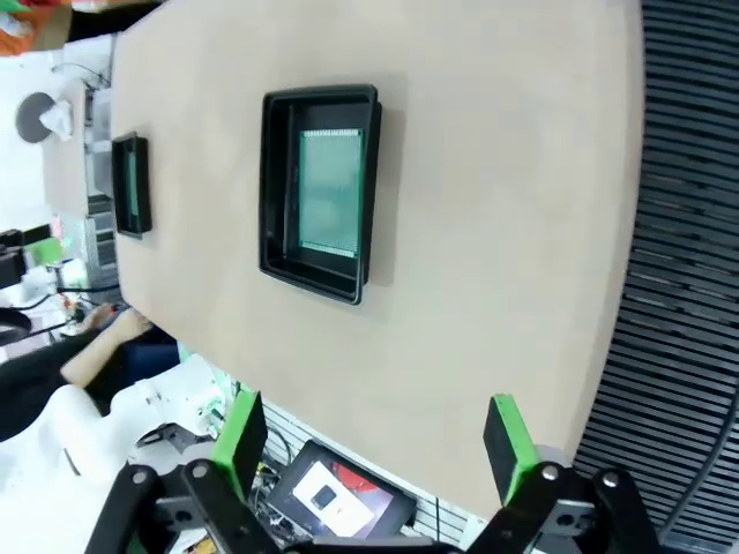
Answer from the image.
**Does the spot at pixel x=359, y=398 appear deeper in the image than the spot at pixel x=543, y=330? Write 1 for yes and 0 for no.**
1

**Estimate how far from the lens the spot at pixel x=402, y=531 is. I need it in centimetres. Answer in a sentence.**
From the lens, the spot at pixel x=402, y=531 is about 66 centimetres away.

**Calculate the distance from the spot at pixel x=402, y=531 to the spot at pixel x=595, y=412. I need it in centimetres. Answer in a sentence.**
The segment joining the spot at pixel x=402, y=531 and the spot at pixel x=595, y=412 has a length of 54 centimetres.

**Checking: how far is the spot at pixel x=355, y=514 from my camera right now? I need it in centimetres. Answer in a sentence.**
From where the picture was taken, the spot at pixel x=355, y=514 is about 62 centimetres away.

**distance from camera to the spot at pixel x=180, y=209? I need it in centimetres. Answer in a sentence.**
In this image, the depth of the spot at pixel x=180, y=209 is roughly 58 centimetres.

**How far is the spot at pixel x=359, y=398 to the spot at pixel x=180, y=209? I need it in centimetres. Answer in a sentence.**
Measured point to point, the spot at pixel x=359, y=398 and the spot at pixel x=180, y=209 are 40 centimetres apart.

